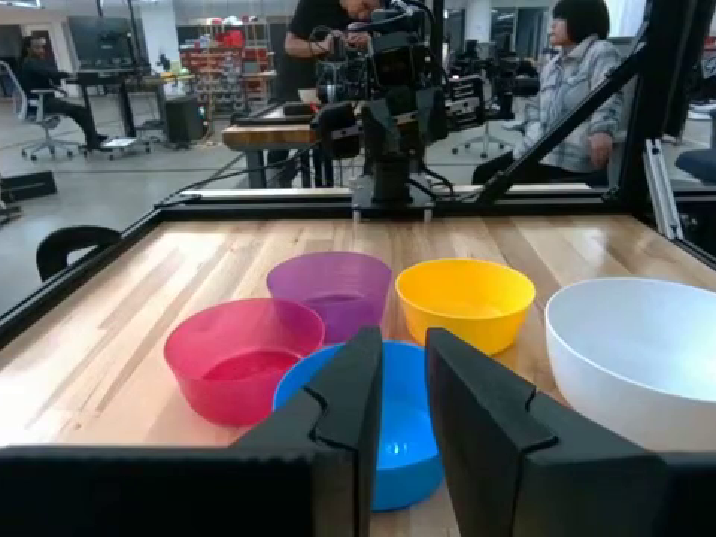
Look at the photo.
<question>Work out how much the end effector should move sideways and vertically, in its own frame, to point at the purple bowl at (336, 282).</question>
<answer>Left: 0.040 m / down: 0.134 m.</answer>
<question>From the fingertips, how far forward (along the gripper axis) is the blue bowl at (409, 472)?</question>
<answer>0.103 m.</answer>
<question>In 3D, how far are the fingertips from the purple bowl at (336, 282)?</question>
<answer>0.420 m.</answer>
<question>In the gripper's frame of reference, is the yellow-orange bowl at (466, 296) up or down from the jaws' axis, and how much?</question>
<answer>Down: 0.136 m.</answer>
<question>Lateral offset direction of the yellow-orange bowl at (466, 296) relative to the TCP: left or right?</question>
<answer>Right.</answer>
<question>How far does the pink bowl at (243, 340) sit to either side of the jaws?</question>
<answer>Left: 0.114 m.</answer>
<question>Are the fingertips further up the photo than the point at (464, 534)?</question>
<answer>Yes.</answer>
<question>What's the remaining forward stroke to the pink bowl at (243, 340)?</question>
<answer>0.279 m.</answer>
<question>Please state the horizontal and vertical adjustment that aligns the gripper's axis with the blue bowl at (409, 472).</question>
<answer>Right: 0.014 m / down: 0.127 m.</answer>
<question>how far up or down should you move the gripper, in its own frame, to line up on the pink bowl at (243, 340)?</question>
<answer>Down: 0.143 m.</answer>
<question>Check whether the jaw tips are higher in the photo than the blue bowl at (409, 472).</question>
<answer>Yes.</answer>
